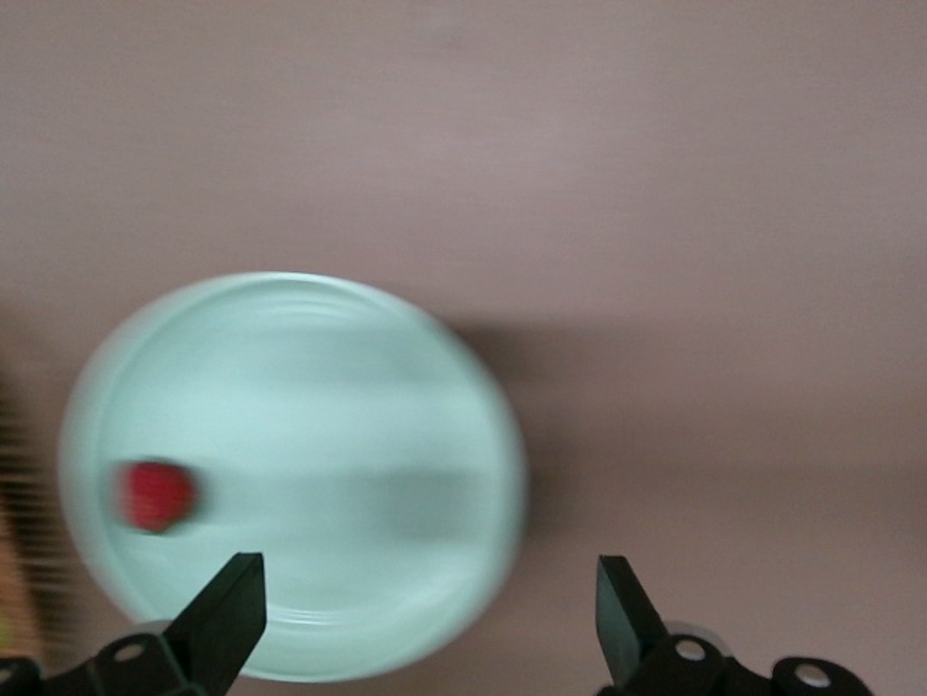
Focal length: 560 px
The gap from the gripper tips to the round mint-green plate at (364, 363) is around 123 millimeters.
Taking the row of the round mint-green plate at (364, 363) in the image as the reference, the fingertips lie below it.
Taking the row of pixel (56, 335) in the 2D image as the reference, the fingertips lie below it.
